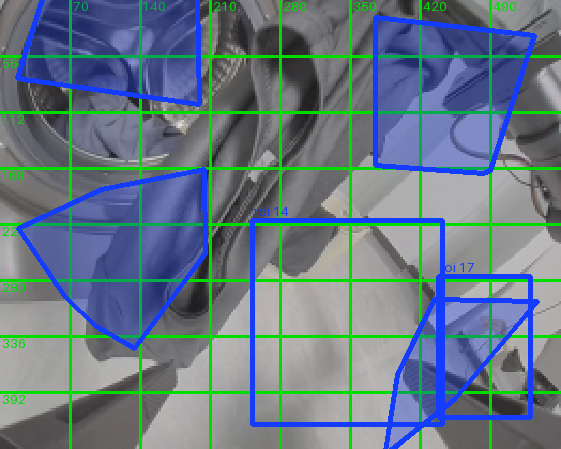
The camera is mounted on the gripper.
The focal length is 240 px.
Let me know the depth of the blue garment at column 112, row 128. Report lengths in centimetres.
34 cm from the camera.
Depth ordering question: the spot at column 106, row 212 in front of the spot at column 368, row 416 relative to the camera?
yes
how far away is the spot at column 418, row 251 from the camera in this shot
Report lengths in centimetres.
Close to 212 cm.
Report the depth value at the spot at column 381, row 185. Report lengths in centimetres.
Roughly 215 cm from the viewpoint.
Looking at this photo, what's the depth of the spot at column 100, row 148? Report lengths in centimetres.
Looks like 34 cm.
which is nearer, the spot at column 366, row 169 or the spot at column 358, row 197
The spot at column 366, row 169, by the look of it.
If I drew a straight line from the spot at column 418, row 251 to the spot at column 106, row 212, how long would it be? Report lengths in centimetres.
About 241 cm apart.
